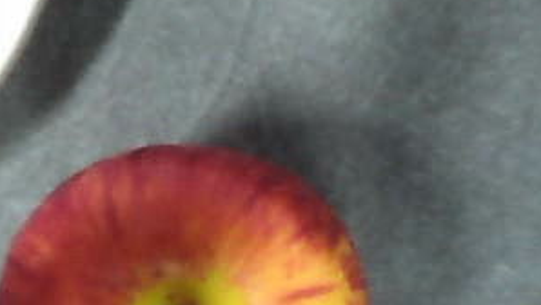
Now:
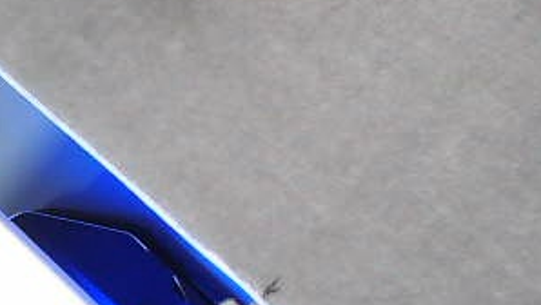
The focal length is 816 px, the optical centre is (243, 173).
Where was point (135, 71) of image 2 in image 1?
out of view
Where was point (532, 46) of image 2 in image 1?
hidden
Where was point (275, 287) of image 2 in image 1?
out of view
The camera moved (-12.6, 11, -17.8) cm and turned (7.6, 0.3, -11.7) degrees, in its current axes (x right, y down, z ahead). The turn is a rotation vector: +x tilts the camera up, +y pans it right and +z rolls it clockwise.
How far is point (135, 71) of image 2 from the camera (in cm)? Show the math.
Match in image 1: out of view, so can't triangulate
Depth ≈ 38.6 cm
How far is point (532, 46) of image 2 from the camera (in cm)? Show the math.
Match in image 1: hidden, so can't triangulate
Depth ≈ 36.5 cm
